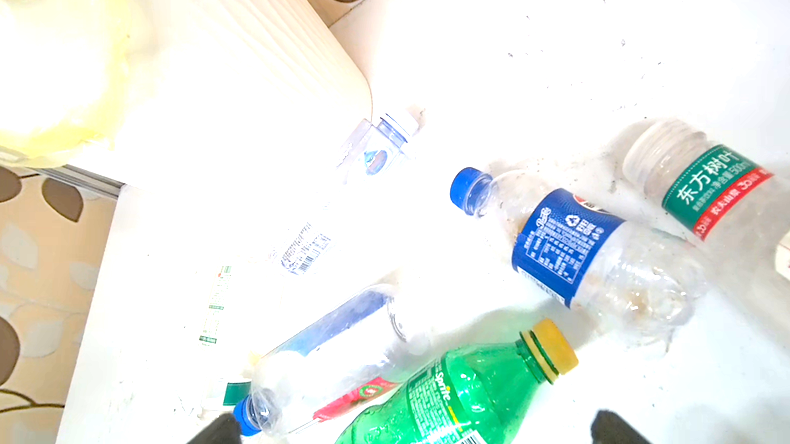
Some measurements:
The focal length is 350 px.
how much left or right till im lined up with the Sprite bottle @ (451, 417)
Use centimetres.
2.0 cm right
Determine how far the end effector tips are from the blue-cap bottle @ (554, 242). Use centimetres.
13.7 cm
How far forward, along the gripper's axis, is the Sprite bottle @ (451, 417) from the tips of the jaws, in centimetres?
7.2 cm
